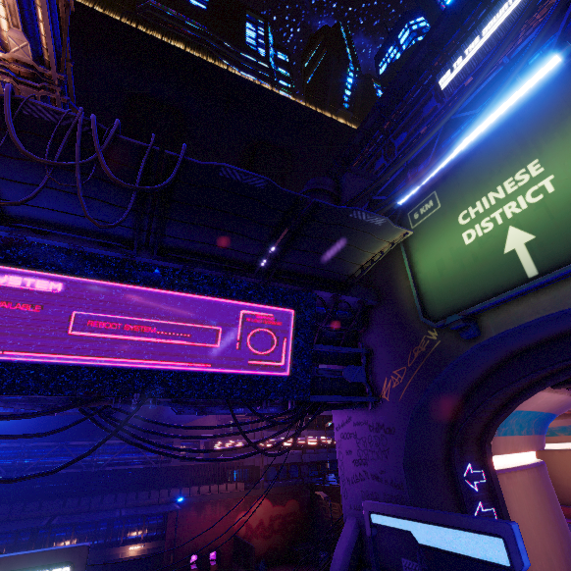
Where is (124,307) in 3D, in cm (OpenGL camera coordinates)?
(-520, -72, -1013)

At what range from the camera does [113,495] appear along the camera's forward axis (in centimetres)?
2572

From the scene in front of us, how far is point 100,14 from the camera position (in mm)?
58422

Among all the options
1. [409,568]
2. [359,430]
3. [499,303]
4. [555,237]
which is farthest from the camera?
[359,430]

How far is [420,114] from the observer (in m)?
36.1

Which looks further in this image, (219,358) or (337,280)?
(337,280)

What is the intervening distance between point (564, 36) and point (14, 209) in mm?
17661

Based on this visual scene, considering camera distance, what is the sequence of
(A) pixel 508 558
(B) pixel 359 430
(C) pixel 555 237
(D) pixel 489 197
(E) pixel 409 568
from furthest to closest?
(B) pixel 359 430 > (E) pixel 409 568 > (D) pixel 489 197 > (C) pixel 555 237 > (A) pixel 508 558

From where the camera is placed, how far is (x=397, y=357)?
13.5 meters

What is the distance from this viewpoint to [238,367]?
11.4m

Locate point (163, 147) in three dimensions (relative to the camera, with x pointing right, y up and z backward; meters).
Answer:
(-24.73, 27.85, -64.05)

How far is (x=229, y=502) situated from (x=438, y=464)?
23.4m

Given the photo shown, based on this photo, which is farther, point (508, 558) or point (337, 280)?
point (337, 280)

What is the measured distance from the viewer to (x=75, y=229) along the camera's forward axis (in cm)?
1000

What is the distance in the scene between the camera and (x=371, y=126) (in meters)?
41.6

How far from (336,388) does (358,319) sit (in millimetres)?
3336

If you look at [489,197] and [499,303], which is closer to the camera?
[499,303]

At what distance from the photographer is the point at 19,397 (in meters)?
10.2

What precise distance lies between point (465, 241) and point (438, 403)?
21.5 feet

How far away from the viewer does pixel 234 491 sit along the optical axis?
1166 inches

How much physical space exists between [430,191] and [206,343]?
34.5 feet

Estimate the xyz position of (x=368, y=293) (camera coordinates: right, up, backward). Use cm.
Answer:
(395, -41, -1495)

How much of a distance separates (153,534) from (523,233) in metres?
33.3
